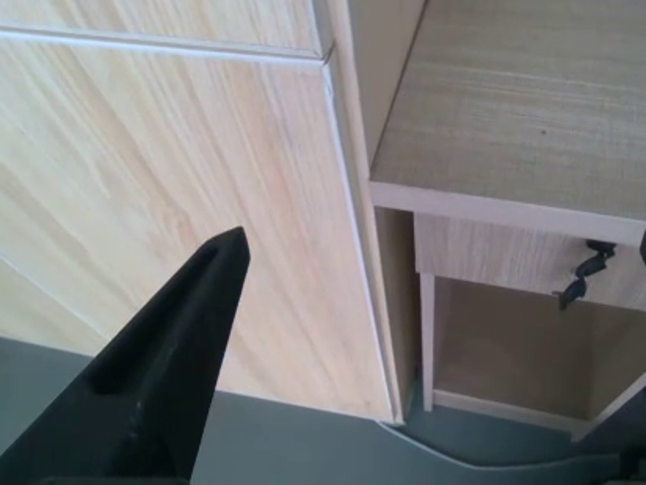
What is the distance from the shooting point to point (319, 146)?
313mm

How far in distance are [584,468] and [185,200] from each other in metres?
0.780

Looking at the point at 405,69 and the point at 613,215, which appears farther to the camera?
the point at 405,69

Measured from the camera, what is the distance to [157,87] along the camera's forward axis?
1.007ft

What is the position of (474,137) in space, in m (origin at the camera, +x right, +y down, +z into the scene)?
(0.106, -0.073, 0.354)

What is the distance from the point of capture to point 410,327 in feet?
2.082

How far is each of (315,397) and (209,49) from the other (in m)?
0.622

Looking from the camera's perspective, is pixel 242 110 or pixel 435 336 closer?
pixel 242 110

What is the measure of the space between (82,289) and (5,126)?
28.7 cm

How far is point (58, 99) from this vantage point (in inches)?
13.43

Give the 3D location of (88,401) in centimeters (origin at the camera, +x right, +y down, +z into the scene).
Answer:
(-3.5, 2.4, 8.4)

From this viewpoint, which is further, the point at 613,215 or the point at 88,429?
the point at 613,215

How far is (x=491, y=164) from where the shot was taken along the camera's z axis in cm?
34.0

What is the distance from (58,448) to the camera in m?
0.077

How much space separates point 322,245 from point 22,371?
34.66 inches

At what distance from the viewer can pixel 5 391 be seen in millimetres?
1027

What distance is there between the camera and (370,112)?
0.326 m
